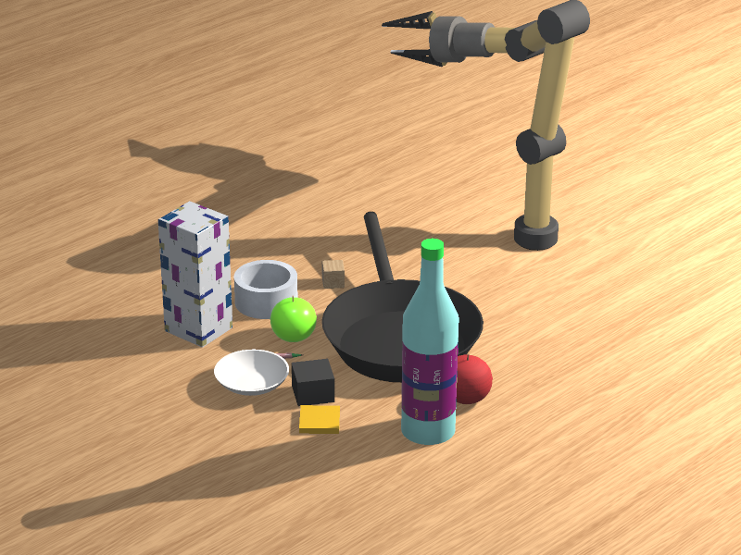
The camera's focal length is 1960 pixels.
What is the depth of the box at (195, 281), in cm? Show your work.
True span ≈ 21.5 cm
Edge pixels: (192, 201), (198, 345)
Apparent span = √((198 - 192)² + (345 - 201)²) = 144 px
Depth = focal length × true span / apparent span = 1960 × 21.5 / 144 = 292.6 cm
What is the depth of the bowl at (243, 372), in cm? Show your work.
True span ≈ 10.7 cm
Edge pixels: (214, 372), (288, 372)
Apparent span = 288 - 214 = 74 px
Depth = focal length × true span / apparent span = 1960 × 10.7 / 74 = 283.4 cm
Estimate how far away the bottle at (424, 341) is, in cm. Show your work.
True span ≈ 7.5 cm
Edge pixels: (402, 341), (457, 342)
Apparent span = √((457 - 402)² + (342 - 341)²) = 55 px
Depth = focal length × true span / apparent span = 1960 × 7.5 / 55 = 267.3 cm
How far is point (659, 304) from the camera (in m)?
3.03
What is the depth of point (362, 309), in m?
2.99
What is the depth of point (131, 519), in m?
2.57
